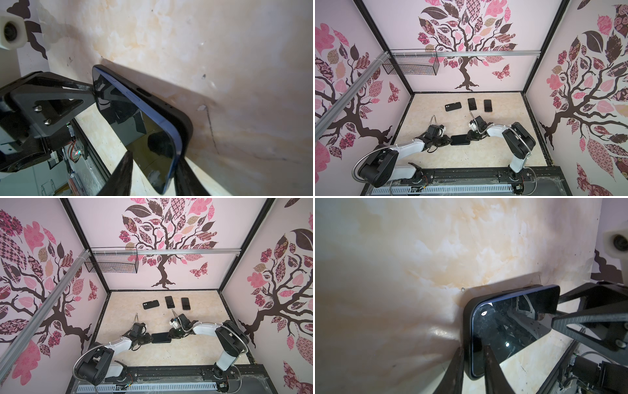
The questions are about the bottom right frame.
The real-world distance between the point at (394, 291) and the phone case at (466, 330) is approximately 2.3 inches.
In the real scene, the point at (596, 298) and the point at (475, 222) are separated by 7.8 inches, point to point.
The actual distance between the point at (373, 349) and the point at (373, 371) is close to 0.5 inches.
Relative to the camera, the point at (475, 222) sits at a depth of 3.6 inches.
